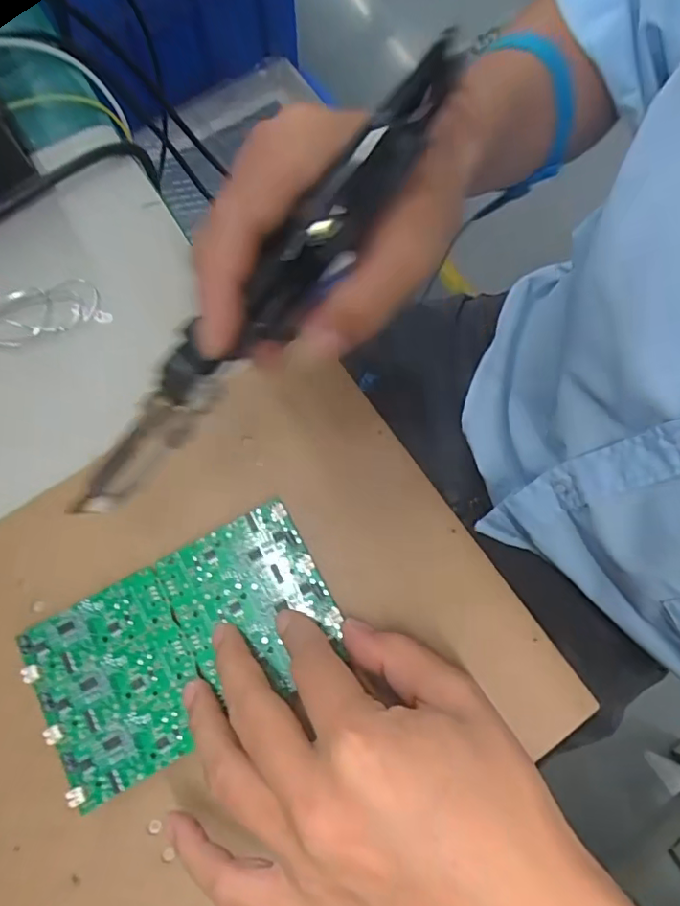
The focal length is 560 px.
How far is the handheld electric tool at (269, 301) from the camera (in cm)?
20.3
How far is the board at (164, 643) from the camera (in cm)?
26.1
